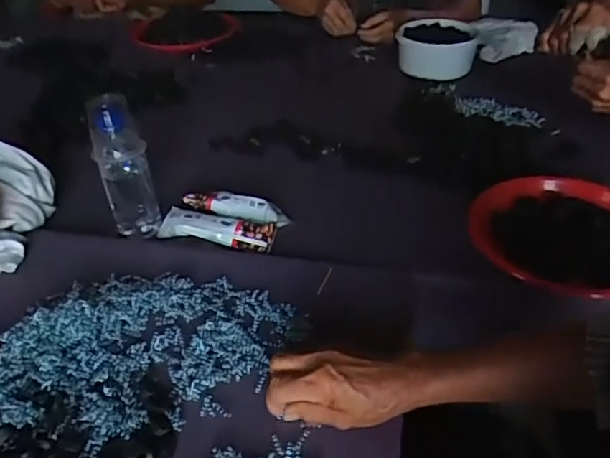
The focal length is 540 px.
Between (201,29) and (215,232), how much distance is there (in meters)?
0.72

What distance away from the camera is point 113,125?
642mm

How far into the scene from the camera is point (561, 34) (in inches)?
30.08

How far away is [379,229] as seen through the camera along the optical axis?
2.846 ft

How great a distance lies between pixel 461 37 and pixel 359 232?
1.502 ft

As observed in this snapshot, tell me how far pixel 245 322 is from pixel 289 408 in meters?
0.13

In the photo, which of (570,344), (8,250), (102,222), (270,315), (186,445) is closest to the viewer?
(570,344)

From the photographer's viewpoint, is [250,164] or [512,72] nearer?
[250,164]

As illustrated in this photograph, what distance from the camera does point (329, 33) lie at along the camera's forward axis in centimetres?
129.6

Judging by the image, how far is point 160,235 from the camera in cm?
72.1

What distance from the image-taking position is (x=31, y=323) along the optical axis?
54.5 cm

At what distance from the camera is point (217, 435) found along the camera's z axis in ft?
1.53

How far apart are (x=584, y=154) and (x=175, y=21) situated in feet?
3.05

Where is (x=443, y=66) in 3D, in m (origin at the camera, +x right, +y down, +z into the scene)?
(0.286, -0.337, 1.124)

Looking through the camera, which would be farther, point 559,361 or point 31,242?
point 31,242

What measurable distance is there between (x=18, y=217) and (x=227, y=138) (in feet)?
1.15

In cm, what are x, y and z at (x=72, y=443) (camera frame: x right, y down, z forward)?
(-19.4, 17.8, 45.1)

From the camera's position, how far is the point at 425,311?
2.000 ft

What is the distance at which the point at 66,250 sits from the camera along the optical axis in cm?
67.1

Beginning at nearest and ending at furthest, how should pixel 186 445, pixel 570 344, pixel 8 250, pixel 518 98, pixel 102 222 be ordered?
pixel 570 344
pixel 186 445
pixel 8 250
pixel 102 222
pixel 518 98

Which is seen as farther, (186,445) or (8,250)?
(8,250)

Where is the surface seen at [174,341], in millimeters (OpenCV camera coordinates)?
(-132, 114, 550)

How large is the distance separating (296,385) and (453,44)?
82.1 centimetres
